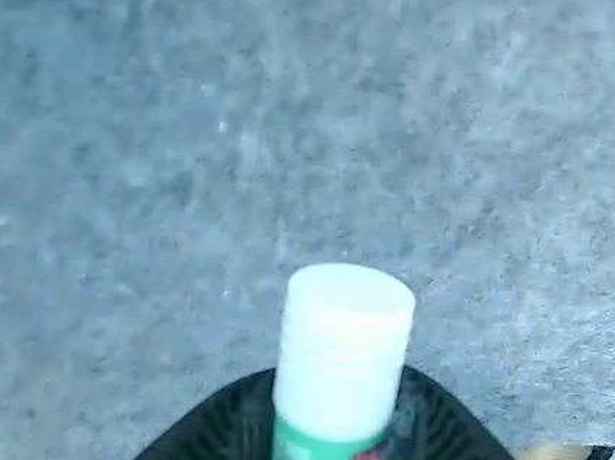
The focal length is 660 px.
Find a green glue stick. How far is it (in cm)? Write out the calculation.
Location: (322, 392)
Endpoints: (275, 433), (380, 450)
Size in the image = √((380 − 275)² + (450 − 433)²) = 106 px
True size ≈ 1.8 cm
Distance = focal length × true size / size in the image = 660 × 1.8 / 106 = 11.2 cm
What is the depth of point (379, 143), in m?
0.17
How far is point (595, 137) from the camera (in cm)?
18.0
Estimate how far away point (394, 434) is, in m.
0.12
